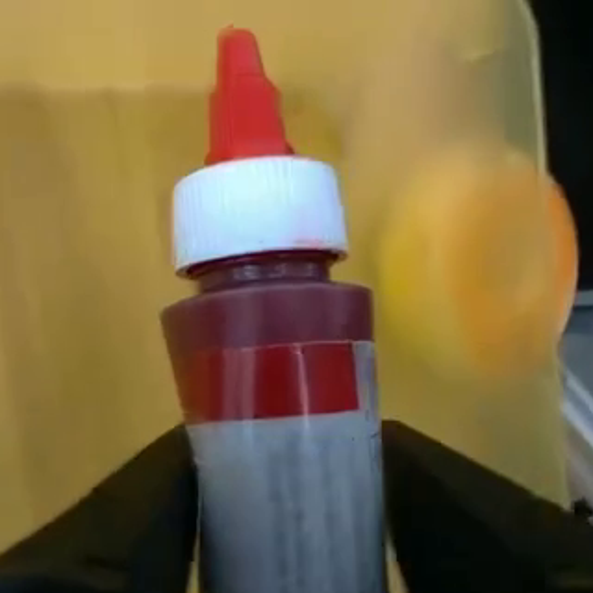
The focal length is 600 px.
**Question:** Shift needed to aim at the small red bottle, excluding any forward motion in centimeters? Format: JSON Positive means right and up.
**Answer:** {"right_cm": -0.6, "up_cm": 2.8}

